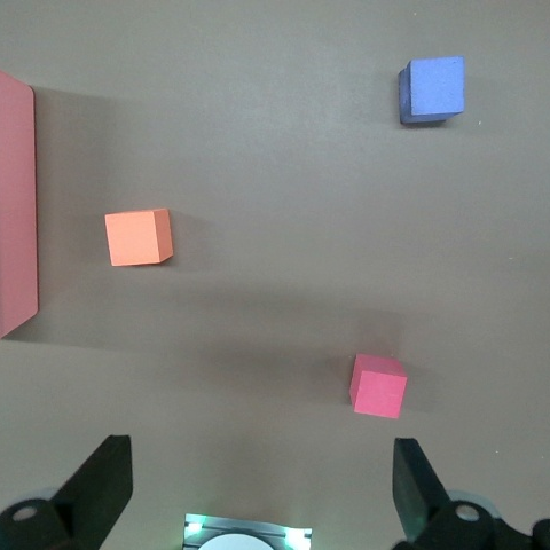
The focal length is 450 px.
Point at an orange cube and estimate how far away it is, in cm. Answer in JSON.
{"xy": [139, 237], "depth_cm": 52.1}
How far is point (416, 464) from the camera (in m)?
0.129
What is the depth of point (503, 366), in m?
0.615
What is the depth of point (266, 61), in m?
0.537
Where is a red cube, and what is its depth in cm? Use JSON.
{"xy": [377, 385], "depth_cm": 56.3}
